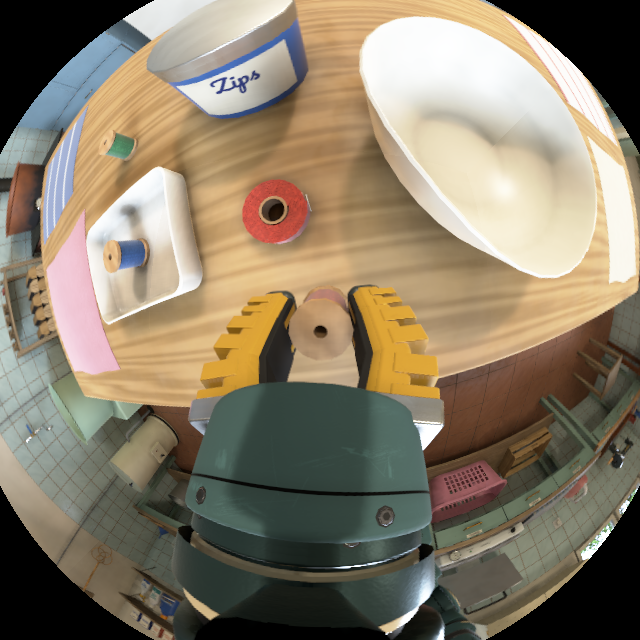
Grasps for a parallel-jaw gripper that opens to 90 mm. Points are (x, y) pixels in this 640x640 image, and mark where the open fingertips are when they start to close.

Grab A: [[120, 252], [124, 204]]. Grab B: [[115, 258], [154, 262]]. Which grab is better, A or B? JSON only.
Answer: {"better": "B", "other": "finger_hits_object"}

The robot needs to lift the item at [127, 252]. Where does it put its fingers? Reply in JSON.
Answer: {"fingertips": [[132, 228], [133, 278]]}

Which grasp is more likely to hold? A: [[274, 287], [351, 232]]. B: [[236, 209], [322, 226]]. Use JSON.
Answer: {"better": "B", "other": "misses"}

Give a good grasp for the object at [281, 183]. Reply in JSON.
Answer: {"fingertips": [[254, 251], [303, 176]]}

